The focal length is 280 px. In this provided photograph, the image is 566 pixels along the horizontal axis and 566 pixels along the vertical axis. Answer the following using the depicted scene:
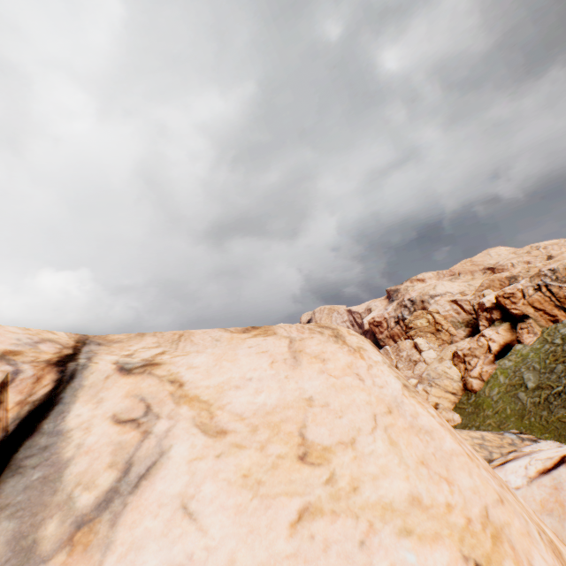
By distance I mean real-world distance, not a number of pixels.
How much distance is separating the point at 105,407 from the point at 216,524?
2.43 m

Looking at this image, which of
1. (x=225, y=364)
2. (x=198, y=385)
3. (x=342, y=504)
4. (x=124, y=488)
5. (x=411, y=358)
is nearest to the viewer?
(x=124, y=488)

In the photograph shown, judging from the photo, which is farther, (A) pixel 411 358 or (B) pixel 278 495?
(A) pixel 411 358

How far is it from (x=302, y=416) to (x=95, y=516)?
3.03 m

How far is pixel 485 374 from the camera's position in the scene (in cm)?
3288

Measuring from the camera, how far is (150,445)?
4.09 m

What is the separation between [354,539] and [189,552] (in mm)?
2000

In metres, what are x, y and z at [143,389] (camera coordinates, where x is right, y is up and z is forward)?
(-2.37, -1.81, 4.81)

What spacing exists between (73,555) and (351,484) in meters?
3.42

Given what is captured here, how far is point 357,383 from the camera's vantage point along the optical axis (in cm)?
615

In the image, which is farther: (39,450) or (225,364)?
(225,364)

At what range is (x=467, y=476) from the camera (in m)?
4.55

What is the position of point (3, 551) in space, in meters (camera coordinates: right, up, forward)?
(-2.98, -2.85, 3.01)

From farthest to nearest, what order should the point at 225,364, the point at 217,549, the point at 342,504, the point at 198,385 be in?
the point at 225,364 → the point at 198,385 → the point at 342,504 → the point at 217,549

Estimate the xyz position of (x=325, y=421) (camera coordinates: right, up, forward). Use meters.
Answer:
(0.75, -2.42, 4.95)

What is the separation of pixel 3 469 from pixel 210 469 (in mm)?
2561

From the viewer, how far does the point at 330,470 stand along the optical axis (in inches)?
167

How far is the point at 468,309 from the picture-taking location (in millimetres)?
43969

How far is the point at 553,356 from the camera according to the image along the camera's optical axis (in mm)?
28609

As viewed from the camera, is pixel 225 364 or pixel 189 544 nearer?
pixel 189 544

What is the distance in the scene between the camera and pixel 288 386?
5578mm

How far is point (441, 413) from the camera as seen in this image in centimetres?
3338

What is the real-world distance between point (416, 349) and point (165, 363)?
4644 cm
